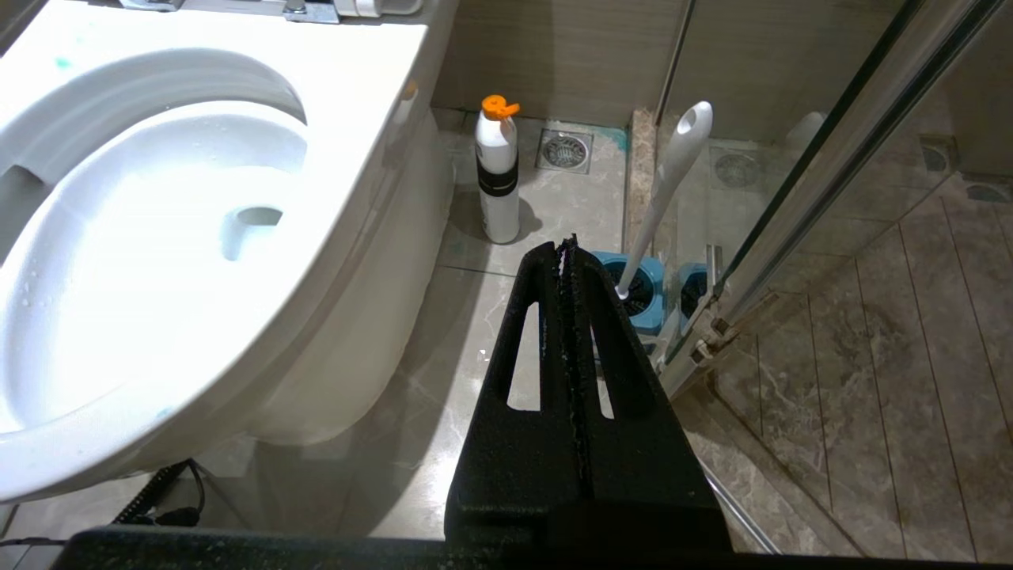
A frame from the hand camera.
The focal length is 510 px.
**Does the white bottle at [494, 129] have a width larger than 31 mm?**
Yes.

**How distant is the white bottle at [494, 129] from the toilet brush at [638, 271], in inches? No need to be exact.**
About 10 in.

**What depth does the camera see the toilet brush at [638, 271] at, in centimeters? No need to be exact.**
About 63 cm.

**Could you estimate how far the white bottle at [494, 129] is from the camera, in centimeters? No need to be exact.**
About 67 cm.

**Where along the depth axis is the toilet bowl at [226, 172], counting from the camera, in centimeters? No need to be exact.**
About 60 cm.

